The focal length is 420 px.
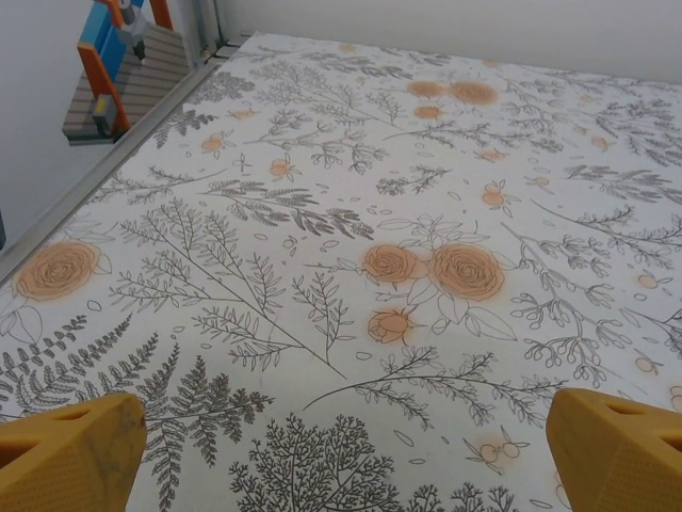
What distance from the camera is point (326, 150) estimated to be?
0.977 feet

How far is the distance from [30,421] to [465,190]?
0.820 feet

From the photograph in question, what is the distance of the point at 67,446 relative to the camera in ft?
0.230

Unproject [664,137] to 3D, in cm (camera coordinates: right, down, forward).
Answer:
(25.1, -9.1, 31.8)

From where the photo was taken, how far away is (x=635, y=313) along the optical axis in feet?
0.686

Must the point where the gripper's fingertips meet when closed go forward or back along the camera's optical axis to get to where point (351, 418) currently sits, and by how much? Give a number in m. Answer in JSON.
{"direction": "forward", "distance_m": 0.079}

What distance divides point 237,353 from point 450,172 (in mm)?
184

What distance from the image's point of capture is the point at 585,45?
415mm

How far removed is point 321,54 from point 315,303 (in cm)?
29.1

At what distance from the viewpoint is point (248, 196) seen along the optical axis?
0.263m

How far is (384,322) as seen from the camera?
20.3 centimetres

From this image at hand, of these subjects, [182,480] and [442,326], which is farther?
[442,326]

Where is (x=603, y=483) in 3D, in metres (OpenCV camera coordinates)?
(0.049, 0.041, 0.076)

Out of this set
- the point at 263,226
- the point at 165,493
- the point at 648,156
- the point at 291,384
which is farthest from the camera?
the point at 648,156

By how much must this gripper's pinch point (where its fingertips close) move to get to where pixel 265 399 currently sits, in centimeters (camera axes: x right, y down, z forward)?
(-3.2, 2.6, 8.3)

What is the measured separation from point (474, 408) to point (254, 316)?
0.108m

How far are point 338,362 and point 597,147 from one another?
25.8cm

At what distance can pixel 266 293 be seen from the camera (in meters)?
0.213

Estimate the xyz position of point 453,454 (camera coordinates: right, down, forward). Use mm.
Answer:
(46, 78, 163)

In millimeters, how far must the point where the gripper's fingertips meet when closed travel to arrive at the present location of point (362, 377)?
93

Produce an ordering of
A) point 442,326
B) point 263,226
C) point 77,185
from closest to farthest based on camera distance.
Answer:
1. point 442,326
2. point 263,226
3. point 77,185

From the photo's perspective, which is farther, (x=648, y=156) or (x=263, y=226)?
(x=648, y=156)

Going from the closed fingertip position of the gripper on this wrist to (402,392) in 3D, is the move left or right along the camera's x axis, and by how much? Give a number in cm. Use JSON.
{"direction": "right", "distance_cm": 2.6}

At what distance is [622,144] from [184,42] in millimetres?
425

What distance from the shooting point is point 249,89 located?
0.357m

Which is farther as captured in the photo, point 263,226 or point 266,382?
point 263,226

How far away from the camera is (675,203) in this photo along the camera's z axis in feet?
0.873
